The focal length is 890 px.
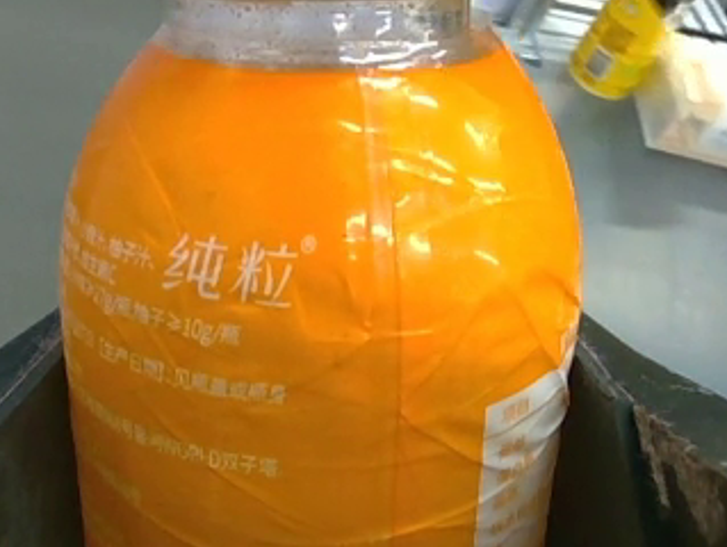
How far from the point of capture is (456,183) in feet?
0.285

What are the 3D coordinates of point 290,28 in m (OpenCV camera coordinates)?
(-0.007, -0.024, 0.085)

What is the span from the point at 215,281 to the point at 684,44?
82.1 cm

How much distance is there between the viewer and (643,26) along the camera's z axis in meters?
0.790

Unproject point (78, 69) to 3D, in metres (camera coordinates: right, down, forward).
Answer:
(-0.220, -0.157, 0.665)

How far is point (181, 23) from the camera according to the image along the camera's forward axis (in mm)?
90

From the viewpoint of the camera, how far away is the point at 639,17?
2.582 ft

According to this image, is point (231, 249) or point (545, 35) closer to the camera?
point (231, 249)

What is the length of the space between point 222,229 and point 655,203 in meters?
0.764

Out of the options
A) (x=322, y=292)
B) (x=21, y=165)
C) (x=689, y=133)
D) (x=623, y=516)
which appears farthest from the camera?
(x=689, y=133)

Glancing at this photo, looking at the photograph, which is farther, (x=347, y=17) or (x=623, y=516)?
(x=347, y=17)

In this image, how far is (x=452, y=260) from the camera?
8.5cm

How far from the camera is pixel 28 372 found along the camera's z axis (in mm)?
99

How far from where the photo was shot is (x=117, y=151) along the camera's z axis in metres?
0.090

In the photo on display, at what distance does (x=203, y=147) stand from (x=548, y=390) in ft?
0.146

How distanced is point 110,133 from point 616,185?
744mm

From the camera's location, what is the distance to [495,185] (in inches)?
3.53

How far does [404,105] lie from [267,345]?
0.087 ft

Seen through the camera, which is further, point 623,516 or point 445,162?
point 445,162

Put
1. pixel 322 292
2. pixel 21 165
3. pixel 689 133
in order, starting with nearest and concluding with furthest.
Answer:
1. pixel 322 292
2. pixel 21 165
3. pixel 689 133

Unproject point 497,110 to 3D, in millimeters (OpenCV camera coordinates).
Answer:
(14, -17, 94)

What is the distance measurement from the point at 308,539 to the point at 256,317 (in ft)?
0.076

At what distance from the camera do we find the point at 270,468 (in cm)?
8.7
